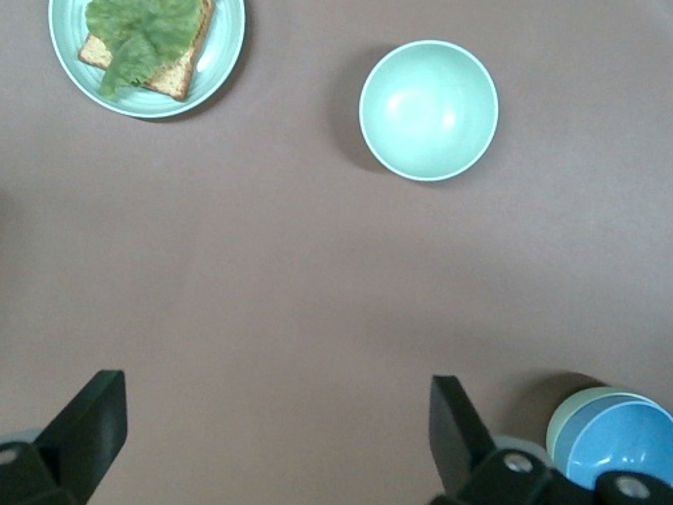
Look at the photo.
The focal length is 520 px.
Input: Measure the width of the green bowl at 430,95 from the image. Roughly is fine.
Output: 0.13 m
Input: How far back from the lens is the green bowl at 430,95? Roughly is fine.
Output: 0.54 m
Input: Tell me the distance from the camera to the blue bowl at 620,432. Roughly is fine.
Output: 0.56 m
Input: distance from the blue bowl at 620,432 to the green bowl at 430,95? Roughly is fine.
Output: 0.42 m
